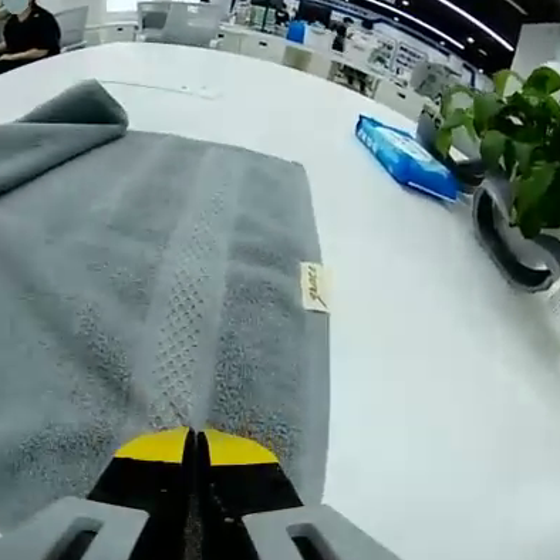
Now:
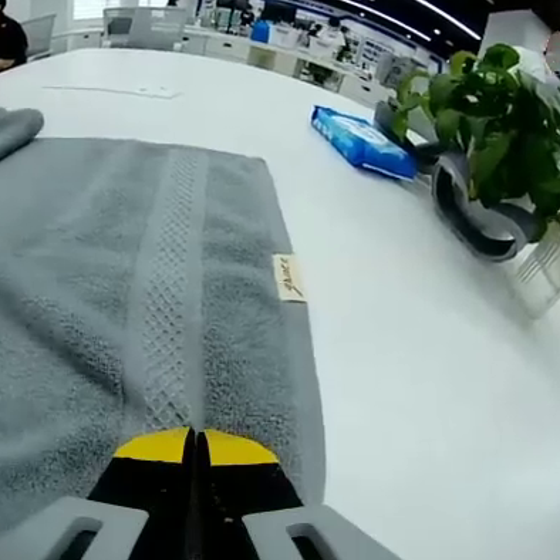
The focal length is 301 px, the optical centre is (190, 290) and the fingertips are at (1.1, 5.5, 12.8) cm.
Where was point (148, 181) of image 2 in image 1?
[183, 177]
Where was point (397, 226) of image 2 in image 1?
[433, 246]
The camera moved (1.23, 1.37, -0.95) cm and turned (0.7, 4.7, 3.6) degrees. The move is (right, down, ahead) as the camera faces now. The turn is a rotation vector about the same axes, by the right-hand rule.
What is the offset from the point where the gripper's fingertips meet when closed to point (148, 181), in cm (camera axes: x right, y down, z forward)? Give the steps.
Same point in image 1: (183, 177)
Lens distortion: too large to triangulate
Estimated depth ≈ 22.0 cm
Right of the camera ≈ -3.3 cm
Down from the camera ≈ -8.5 cm
Offset = (right, down, depth) - fingertips = (-3.3, -8.5, 22.0) - (1.1, 5.5, 12.8) = (-4.4, -14.0, 9.2) cm
Between the fingers? no
